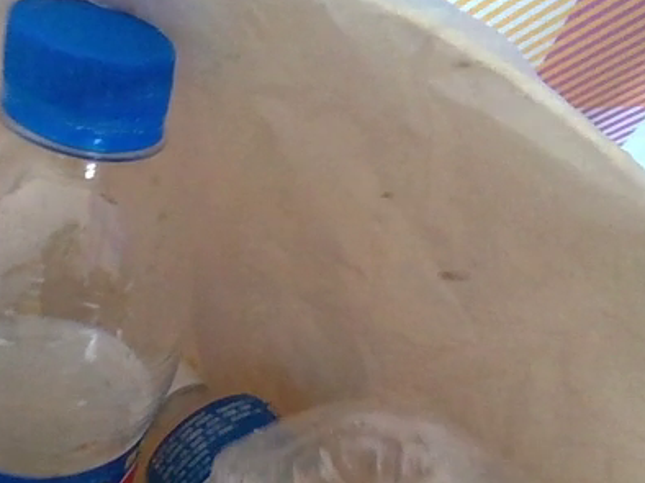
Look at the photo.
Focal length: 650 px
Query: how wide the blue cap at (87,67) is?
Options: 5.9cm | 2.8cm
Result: 2.8cm
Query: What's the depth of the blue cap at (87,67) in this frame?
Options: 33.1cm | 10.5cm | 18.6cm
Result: 10.5cm
